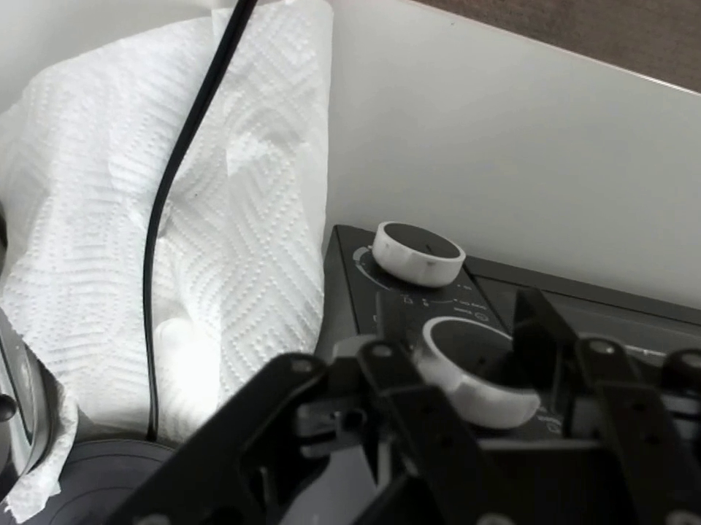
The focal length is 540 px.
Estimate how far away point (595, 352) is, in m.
0.124
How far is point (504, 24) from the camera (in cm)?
102.3
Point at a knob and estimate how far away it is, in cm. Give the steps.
Pixel: (412, 252)
Edges: (374, 241), (459, 270)
Size in the image = √((459 - 374)² + (270 - 241)²) = 90 px
Real size ≈ 4.0 cm
Distance = focal length × real size / size in the image = 540 × 4.0 / 90 = 24.0 cm
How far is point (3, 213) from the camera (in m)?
0.267
